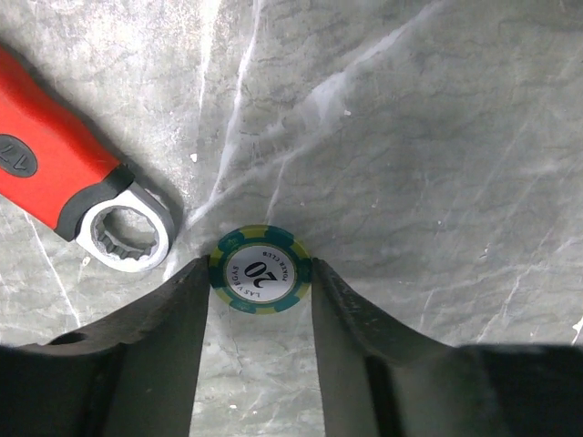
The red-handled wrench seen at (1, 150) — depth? 11.2 cm.
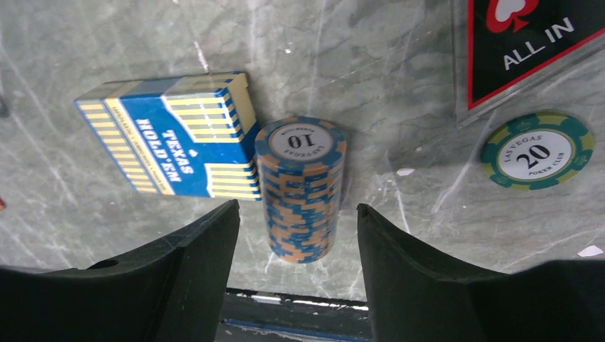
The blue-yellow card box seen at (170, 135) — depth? 15.4 cm.
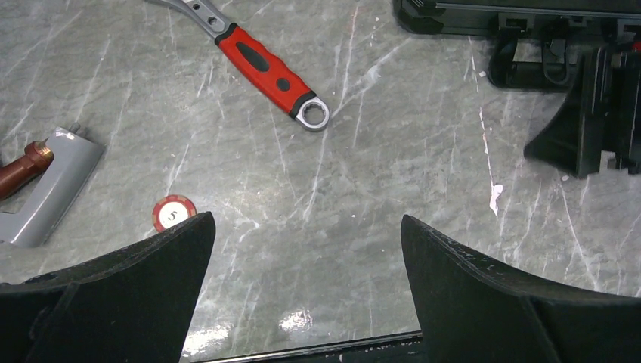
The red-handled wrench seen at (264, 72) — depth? 31.2 cm.
